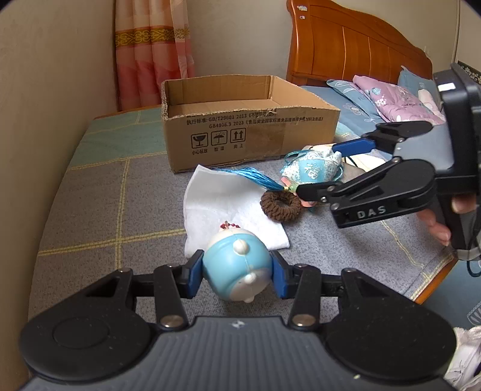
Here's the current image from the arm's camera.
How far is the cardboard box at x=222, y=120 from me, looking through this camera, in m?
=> It's 0.251 metres away.
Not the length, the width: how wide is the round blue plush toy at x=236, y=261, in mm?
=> It's about 42 millimetres across.
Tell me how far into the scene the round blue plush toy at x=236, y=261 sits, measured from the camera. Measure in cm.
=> About 11.8 centimetres from the camera.
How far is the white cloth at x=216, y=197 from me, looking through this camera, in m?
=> 0.241 metres or so.
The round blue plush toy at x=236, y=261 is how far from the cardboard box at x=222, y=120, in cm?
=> My estimate is 18.5 centimetres.
